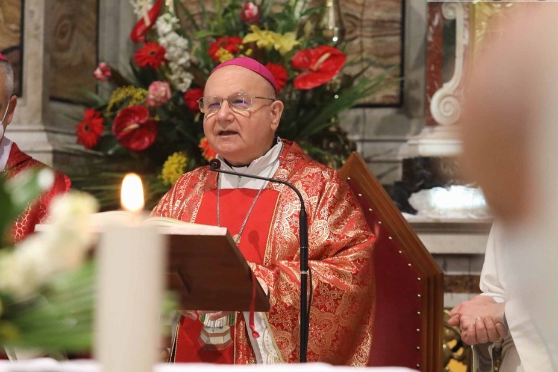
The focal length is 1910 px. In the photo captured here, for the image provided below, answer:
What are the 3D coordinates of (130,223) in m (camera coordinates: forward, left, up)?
(1.91, 0.15, -0.04)

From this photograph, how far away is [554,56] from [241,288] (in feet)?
12.5

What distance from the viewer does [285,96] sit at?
9.99m

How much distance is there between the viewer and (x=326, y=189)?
7730 mm

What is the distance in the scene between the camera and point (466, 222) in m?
10.3

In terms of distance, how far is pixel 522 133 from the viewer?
183 centimetres

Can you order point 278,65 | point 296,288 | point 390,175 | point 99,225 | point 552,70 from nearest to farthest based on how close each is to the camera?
1. point 552,70
2. point 99,225
3. point 296,288
4. point 278,65
5. point 390,175

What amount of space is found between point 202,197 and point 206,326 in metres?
1.38

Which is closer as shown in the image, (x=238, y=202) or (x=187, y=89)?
(x=238, y=202)

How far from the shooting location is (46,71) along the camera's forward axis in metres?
11.4

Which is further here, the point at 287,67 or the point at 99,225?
the point at 287,67

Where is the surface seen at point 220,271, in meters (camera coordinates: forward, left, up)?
(5.26, 0.16, -0.24)

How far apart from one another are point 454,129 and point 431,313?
229 inches

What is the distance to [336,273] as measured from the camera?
7.18 metres

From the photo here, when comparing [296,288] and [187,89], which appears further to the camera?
[187,89]

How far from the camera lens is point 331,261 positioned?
7251mm

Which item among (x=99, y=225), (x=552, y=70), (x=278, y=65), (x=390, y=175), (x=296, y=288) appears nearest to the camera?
(x=552, y=70)

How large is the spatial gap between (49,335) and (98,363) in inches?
20.4

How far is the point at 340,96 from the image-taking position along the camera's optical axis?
10.1 meters

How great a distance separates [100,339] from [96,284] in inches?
25.4

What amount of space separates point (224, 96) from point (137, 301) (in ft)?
19.9

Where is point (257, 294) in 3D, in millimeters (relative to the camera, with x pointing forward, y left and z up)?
(5626, 63, -321)

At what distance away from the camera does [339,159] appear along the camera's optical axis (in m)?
10.3
